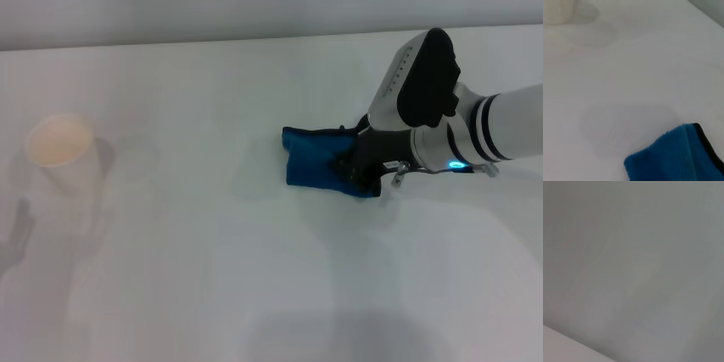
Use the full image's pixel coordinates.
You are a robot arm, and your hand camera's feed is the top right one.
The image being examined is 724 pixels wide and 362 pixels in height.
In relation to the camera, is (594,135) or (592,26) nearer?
(594,135)

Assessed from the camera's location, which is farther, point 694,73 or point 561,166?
point 694,73

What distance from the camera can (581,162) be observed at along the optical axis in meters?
0.210

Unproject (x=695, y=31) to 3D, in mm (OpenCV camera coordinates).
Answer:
(100, -95, 370)

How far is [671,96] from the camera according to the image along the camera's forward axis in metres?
0.274

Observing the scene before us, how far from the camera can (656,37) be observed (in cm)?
34.5

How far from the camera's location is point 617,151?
0.724 feet

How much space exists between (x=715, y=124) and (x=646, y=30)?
6.97 inches

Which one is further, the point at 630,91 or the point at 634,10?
the point at 634,10

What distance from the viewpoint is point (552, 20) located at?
325 millimetres

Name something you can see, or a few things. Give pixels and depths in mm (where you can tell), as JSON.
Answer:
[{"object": "white table", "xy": [652, 56], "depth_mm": 316}, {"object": "blue rag", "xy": [678, 158], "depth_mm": 216}, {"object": "water stains", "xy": [622, 124]}, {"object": "cup", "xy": [555, 10], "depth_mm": 313}]

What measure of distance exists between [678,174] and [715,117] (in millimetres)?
88

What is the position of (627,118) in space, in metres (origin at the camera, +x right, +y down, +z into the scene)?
(-0.006, 0.030, 0.246)

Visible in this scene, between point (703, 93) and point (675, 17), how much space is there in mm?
164

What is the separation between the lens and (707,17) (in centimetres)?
40.4

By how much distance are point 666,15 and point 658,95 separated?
0.581 feet

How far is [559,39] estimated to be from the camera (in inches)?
12.38

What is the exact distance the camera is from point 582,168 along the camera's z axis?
0.675 feet
